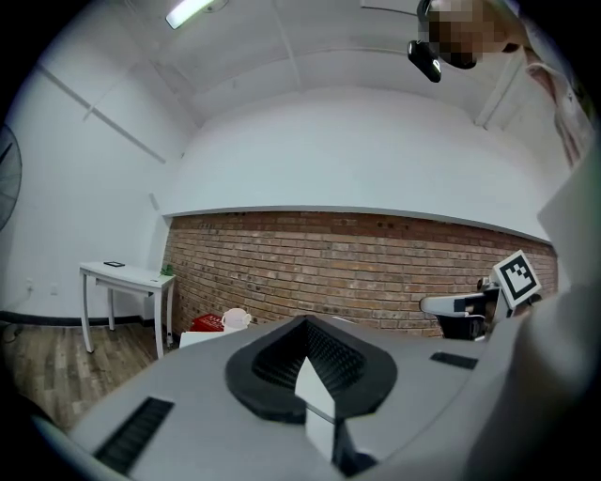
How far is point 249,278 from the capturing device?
102.1 centimetres

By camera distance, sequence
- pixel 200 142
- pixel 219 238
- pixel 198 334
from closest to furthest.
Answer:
pixel 198 334 → pixel 219 238 → pixel 200 142

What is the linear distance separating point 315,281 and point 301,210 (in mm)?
519

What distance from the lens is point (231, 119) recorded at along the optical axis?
1456mm

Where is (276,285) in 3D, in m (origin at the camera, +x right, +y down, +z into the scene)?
(-0.180, 0.305, 0.960)

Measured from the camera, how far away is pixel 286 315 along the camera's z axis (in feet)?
2.934

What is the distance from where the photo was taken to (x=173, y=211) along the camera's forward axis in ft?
4.213

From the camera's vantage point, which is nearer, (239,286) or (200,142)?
(239,286)

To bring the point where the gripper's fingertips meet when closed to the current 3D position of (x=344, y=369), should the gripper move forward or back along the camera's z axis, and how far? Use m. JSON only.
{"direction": "back", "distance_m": 0.048}

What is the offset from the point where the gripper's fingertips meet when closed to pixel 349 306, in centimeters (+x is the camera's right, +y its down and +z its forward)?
(28.9, 35.5, 70.8)

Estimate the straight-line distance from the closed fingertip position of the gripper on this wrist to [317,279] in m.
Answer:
0.824

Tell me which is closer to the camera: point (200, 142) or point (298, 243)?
point (298, 243)

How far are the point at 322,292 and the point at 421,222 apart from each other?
0.845 m

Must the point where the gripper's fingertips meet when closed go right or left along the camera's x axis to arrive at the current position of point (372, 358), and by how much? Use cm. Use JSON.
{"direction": "right", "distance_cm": 2.4}

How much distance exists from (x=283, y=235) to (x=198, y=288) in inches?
38.03

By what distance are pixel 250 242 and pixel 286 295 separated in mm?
500

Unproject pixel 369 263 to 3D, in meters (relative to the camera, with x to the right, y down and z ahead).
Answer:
(0.430, 0.140, 0.851)

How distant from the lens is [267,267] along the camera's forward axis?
100.8 centimetres

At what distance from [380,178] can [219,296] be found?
4.950ft

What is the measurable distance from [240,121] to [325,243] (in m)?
1.815

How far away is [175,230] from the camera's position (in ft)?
4.622

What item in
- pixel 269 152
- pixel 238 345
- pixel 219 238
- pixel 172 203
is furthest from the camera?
pixel 172 203

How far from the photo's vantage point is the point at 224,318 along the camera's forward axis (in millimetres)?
343

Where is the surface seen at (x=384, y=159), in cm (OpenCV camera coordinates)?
(58.2, -58.4, 83.9)

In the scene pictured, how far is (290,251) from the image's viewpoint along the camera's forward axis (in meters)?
0.994

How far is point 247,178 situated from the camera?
1.074m

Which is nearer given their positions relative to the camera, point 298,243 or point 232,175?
point 298,243
